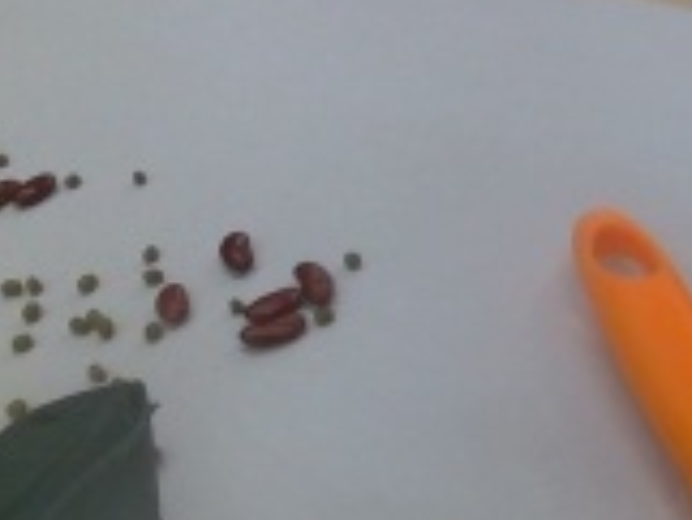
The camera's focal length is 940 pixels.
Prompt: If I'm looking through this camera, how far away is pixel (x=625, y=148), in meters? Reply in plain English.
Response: Seen from the camera, pixel (x=625, y=148) lies at a depth of 0.300 m.

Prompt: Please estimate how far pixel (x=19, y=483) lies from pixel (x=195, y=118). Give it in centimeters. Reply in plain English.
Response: The distance separating pixel (x=19, y=483) and pixel (x=195, y=118) is roughly 28.2 cm.

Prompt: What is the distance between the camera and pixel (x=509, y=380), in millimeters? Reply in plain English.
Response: The distance between the lens and pixel (x=509, y=380) is 221 mm.

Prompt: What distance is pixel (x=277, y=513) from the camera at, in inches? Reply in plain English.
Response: The camera is separated from pixel (x=277, y=513) by 7.8 in.

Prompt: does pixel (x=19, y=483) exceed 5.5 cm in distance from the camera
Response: yes

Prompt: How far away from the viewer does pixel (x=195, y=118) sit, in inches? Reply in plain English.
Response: Pixel (x=195, y=118) sits 13.7 in from the camera.

